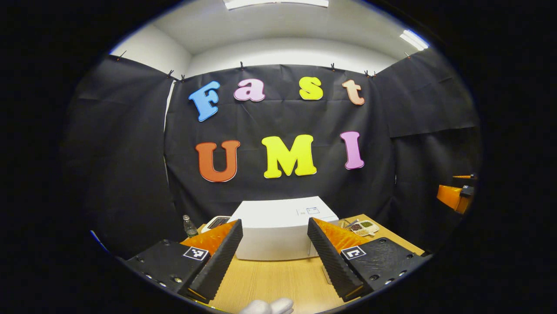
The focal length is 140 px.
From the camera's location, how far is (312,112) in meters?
0.89

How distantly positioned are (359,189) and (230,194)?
0.89 m

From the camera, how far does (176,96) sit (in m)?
0.78

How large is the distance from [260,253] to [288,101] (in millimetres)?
982

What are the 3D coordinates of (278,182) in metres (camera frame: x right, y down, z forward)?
(0.001, 0.174, 0.866)

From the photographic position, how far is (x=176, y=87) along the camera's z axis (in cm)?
76.8

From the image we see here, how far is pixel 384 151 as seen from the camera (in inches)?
31.71

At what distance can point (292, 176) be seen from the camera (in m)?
0.88

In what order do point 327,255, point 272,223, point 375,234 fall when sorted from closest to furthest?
1. point 327,255
2. point 272,223
3. point 375,234

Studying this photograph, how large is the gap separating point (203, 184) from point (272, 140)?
55.6cm

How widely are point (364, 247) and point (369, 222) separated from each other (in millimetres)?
775

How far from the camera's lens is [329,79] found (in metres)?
0.92

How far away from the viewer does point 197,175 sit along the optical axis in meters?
0.80

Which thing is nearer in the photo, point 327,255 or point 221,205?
point 327,255

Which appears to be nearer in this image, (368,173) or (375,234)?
(375,234)

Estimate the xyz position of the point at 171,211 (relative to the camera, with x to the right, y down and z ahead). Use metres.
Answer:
(-0.751, 0.424, 0.699)

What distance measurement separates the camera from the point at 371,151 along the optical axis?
850 mm
